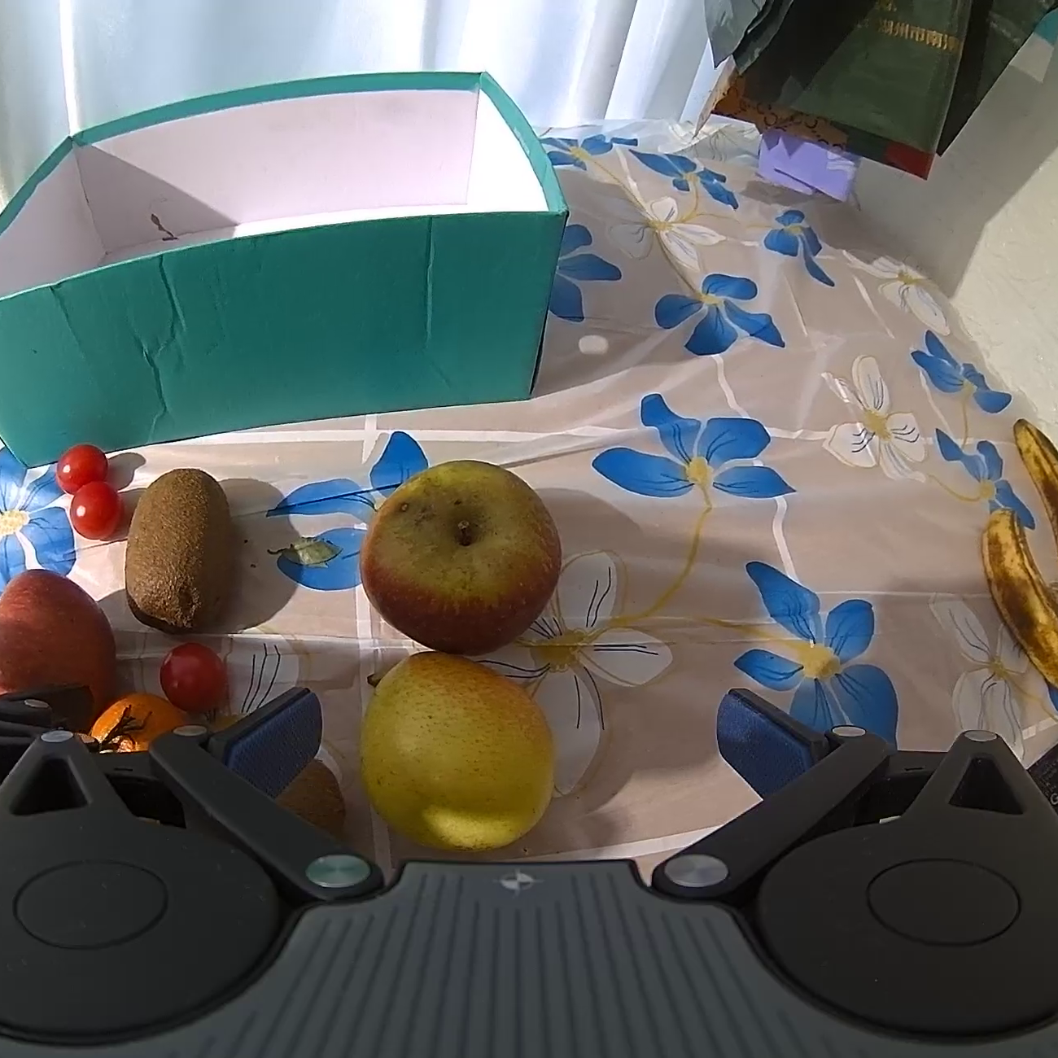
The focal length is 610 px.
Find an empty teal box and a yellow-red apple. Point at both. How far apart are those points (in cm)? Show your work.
Empty teal box: pixel (249, 342), depth ≈ 22.6 cm
Yellow-red apple: pixel (461, 557), depth ≈ 19.4 cm
Gap in the image plane ≈ 12.9 cm
Depth gap = 22.6 - 19.4 = 3.2 cm
Straight-line distance = √(gap in the image plane² + depth gap²) = √(12.9² + 3.2²) = 13.3 cm
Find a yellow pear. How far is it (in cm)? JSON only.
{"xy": [458, 760], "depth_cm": 16.5}
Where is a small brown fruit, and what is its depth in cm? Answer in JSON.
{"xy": [316, 800], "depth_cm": 17.7}
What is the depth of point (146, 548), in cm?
19.9
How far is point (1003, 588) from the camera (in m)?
0.273
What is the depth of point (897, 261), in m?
0.448
